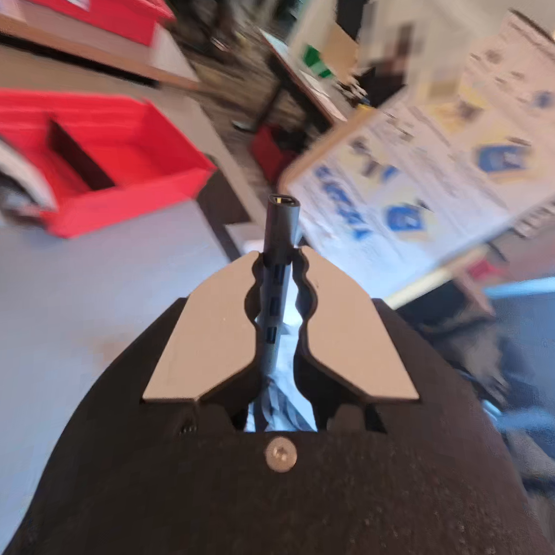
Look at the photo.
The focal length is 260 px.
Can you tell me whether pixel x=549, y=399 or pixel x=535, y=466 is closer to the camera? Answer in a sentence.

Pixel x=549, y=399 is in front.

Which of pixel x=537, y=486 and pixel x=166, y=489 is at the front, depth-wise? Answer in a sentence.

That would be pixel x=166, y=489.

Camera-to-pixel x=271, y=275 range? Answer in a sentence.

It's 134 millimetres away.

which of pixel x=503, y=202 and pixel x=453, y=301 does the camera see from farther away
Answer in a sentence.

It would be pixel x=453, y=301.

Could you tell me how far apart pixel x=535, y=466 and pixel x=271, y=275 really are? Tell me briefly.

Roughly 3248 millimetres.

